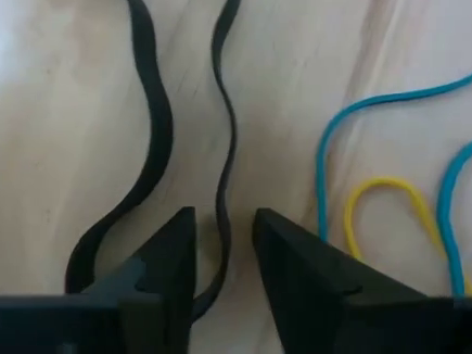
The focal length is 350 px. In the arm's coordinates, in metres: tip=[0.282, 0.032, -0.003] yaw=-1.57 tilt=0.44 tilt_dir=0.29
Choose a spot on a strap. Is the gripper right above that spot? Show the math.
Strap: at (384, 180)
Where the gripper would land: (228, 223)
Offset right in the image: about 0.043 m
Offset up in the image: about 0.013 m
Image right, in the arm's axes = (cos(yaw), sin(yaw)) = (cos(-1.57), sin(-1.57)) = (0.001, -1.000)
Image up, in the arm's axes = (-sin(yaw), cos(yaw)) = (1.000, 0.001)
Move = offset right * image right + offset up * image up = 0.043 * (0.001, -1.000) + 0.013 * (1.000, 0.001) = (0.013, -0.043) m
Target = tip + move = (0.282, 0.032) + (0.013, -0.043) = (0.295, -0.011) m
Length of the move = sqrt(0.013^2 + (-0.043)^2) = 0.045 m
Lined up (within 0.02 m)? 0.045 >= 0.02, so no
